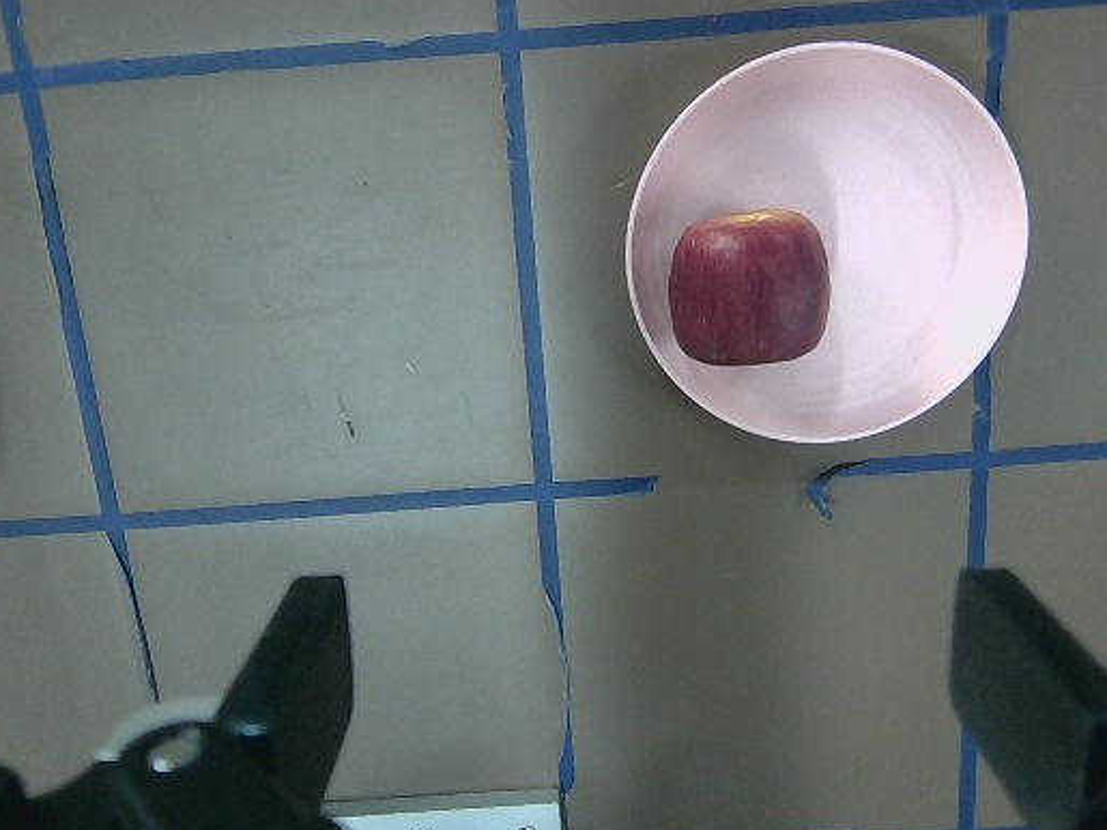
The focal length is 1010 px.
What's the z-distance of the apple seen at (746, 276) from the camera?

444mm

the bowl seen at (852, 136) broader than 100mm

yep

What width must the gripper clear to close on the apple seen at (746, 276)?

72mm

